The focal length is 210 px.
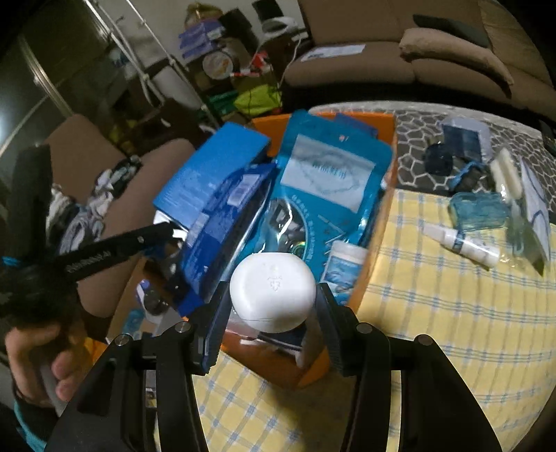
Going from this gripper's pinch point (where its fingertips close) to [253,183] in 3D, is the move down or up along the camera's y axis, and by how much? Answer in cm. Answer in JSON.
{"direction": "up", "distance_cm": 7.8}

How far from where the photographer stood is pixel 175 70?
78.6cm

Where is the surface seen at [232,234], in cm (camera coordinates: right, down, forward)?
(-3.3, 0.3, 17.4)

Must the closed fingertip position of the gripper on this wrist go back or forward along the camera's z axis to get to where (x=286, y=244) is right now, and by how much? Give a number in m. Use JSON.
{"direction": "forward", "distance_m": 0.056}

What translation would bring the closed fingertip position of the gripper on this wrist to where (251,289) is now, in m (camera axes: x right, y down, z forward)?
(-0.013, -0.006, -0.019)

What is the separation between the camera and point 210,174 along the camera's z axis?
0.814 ft

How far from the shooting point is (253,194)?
17.8 cm

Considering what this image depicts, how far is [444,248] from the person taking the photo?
0.620 ft

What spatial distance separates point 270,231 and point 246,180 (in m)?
0.052

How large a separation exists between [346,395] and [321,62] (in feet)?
3.553

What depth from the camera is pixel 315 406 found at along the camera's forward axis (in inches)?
6.21

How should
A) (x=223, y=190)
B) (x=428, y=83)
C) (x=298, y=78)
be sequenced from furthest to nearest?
1. (x=298, y=78)
2. (x=428, y=83)
3. (x=223, y=190)

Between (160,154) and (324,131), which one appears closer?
(324,131)

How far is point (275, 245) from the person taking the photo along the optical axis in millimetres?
188

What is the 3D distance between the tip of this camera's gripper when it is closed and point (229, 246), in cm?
6.4

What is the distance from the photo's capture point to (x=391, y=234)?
0.755 feet

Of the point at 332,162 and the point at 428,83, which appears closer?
the point at 332,162

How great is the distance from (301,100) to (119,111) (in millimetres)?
1040

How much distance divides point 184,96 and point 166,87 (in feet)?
0.509

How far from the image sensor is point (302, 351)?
0.529ft

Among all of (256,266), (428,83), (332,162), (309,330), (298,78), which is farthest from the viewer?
(298,78)

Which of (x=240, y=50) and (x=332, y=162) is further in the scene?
(x=240, y=50)

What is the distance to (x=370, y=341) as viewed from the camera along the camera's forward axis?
2.56 inches

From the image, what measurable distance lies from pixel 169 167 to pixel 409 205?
2.333 ft

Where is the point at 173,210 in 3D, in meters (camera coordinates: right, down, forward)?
(-0.117, -0.024, 0.232)

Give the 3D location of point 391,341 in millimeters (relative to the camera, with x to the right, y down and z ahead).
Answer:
(47, 44, 68)

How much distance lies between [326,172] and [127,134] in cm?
111.0
